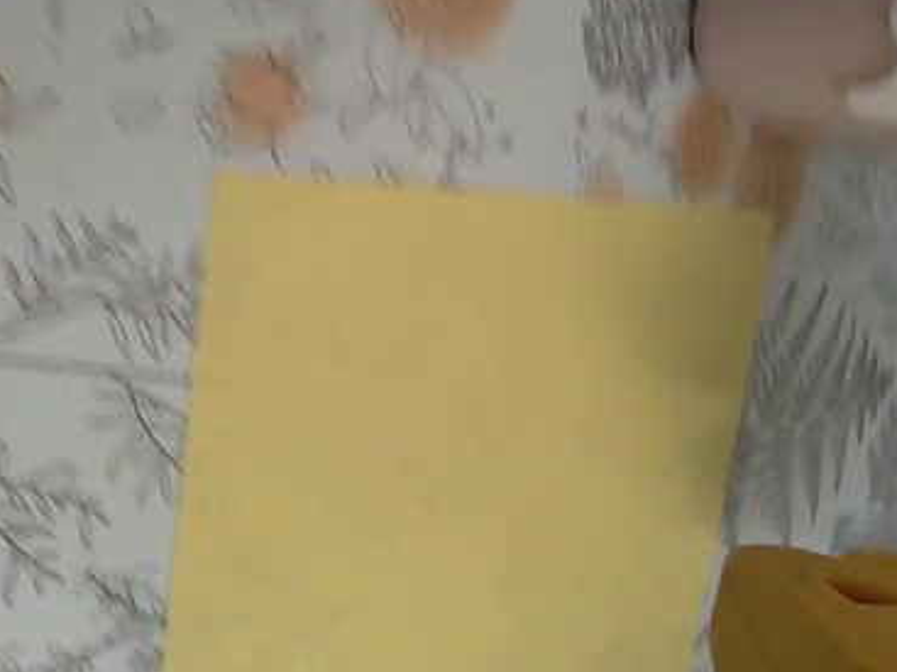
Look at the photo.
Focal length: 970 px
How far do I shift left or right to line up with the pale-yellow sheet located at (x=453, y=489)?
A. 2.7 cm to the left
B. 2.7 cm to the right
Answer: B
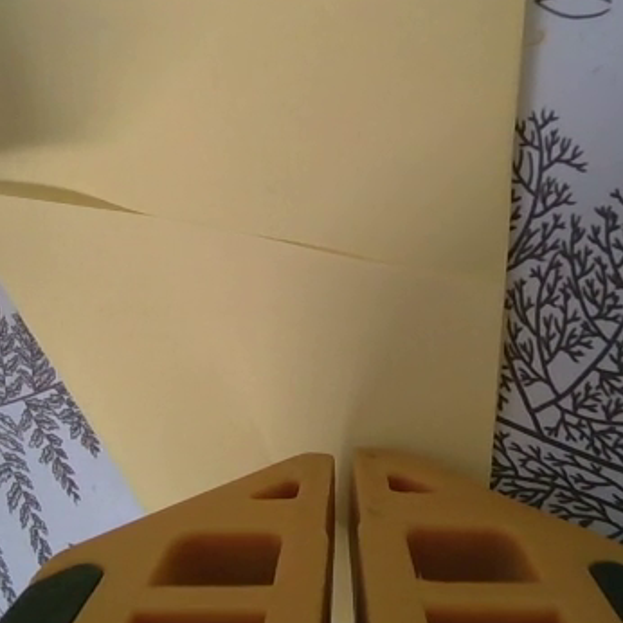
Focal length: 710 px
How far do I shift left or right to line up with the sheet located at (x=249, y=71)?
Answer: 1.3 cm to the left
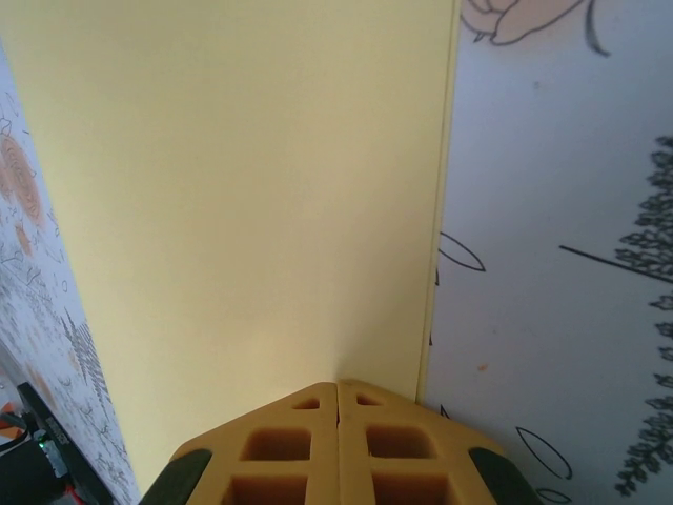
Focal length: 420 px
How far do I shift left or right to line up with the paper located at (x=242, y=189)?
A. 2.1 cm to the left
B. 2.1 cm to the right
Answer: A
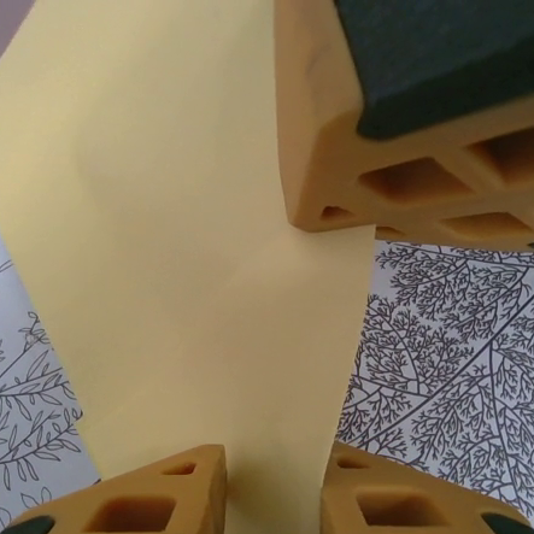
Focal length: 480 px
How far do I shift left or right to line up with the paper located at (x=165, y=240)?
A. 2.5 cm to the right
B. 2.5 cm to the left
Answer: B
